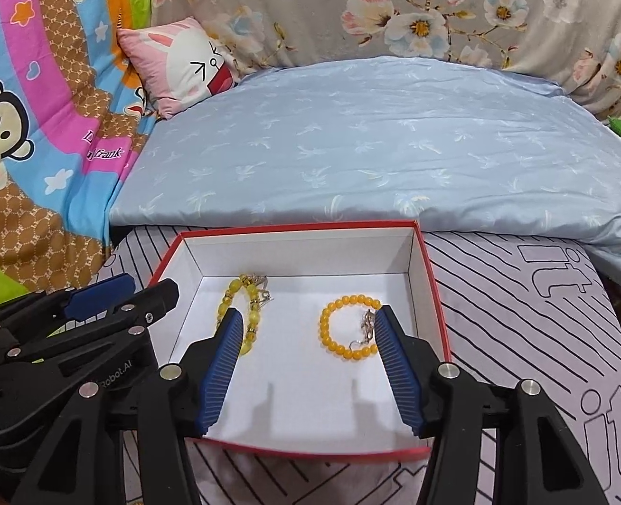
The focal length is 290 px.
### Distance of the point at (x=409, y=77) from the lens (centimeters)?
That's 72.4 centimeters.

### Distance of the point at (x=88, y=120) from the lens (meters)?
The camera is 0.469 meters from the point at (x=88, y=120).

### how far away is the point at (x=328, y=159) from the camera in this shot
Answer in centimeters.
40.2 centimeters from the camera.

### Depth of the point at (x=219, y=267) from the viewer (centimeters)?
That's 30.5 centimeters.

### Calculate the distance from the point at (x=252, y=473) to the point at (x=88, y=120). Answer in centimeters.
70.9 centimeters

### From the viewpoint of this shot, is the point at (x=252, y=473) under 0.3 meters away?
Yes.

